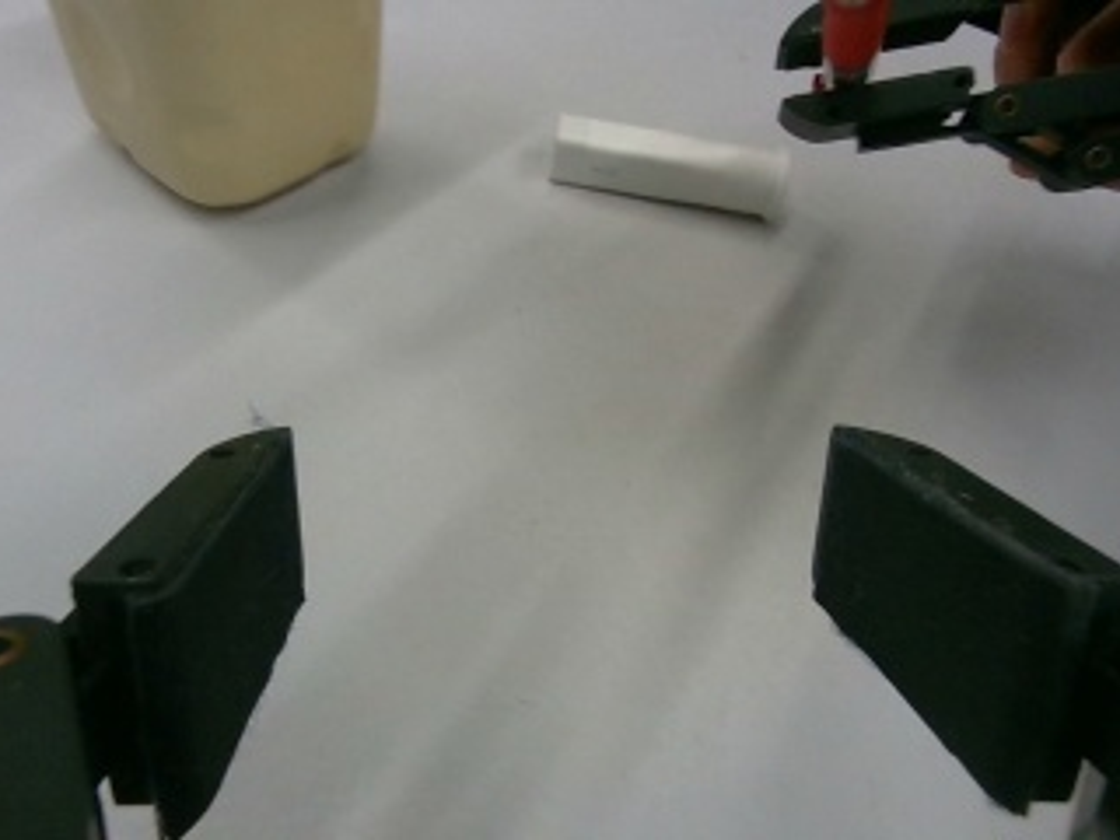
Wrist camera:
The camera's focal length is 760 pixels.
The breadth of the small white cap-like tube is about 0.024 m.
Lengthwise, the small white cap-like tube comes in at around 0.089 m.
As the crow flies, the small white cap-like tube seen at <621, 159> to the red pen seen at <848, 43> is 0.116 m.
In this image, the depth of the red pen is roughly 0.176 m.
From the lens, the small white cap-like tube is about 0.286 m away.
